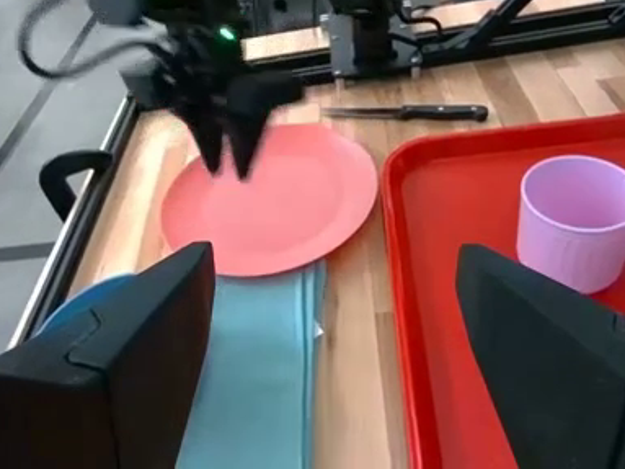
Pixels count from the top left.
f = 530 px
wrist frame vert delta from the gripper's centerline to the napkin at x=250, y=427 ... Down: 27.2 cm.
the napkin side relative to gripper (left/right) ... Left.
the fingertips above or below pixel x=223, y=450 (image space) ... Above.
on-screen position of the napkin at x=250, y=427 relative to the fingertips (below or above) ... Below.
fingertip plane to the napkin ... 22.9 cm.
